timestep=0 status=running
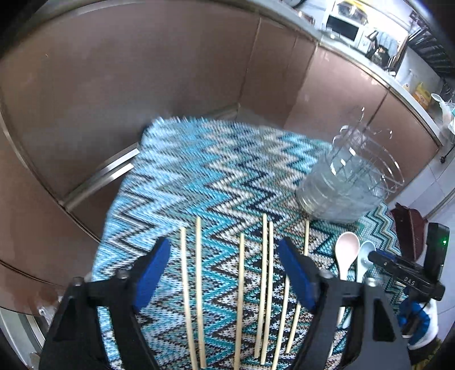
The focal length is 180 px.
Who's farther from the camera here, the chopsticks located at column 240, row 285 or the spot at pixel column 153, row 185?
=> the spot at pixel column 153, row 185
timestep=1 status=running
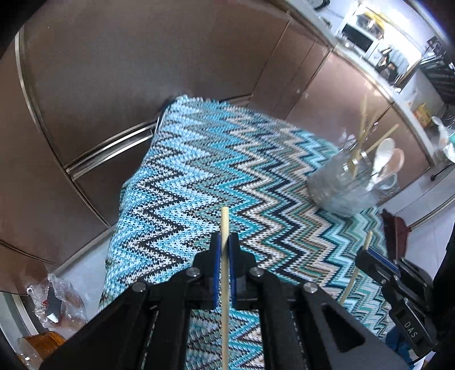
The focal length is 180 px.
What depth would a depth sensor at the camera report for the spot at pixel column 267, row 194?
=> 0.260 m
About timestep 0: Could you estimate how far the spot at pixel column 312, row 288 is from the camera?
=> 0.064 m
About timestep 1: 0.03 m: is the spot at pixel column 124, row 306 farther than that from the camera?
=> yes
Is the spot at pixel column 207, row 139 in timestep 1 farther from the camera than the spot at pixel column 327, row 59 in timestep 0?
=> no
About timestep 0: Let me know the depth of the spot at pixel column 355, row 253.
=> 0.205 m
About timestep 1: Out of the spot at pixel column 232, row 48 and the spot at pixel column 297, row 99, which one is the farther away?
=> the spot at pixel column 297, row 99
